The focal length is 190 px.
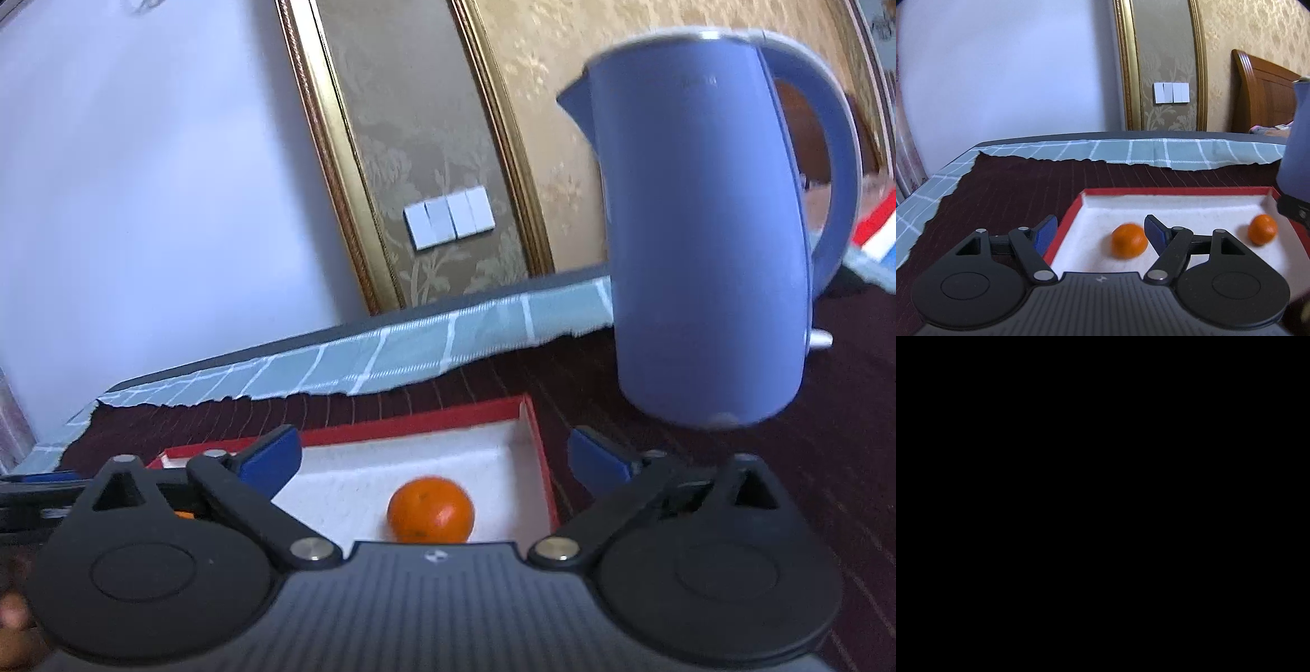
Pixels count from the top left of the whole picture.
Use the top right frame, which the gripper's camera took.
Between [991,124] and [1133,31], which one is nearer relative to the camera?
[1133,31]

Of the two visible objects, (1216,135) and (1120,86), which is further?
(1120,86)

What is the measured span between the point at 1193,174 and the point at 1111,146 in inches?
9.11

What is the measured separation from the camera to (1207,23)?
2.078 feet

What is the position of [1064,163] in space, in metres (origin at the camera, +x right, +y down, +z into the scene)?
(-0.085, -0.019, 0.441)

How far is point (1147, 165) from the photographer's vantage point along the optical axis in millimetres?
382

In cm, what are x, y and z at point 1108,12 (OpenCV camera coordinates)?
(3.0, -69.9, 63.5)

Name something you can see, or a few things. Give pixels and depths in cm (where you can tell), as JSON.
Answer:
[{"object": "wooden headboard", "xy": [1263, 90]}, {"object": "white switch plate", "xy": [1171, 92], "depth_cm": 74.9}, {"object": "pale green checked cloth", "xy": [1155, 152], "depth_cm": 45.5}]

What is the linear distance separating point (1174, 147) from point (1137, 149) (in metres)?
0.098

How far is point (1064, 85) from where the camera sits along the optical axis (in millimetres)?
792

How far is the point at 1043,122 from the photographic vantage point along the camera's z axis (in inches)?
33.97

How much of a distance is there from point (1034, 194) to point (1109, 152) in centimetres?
21.7

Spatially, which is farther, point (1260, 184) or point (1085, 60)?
point (1085, 60)

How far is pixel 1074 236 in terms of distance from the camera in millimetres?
241

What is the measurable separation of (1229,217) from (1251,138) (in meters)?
0.404

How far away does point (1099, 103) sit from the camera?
0.842 m

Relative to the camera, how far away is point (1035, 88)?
0.786 meters

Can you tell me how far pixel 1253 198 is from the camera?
238mm
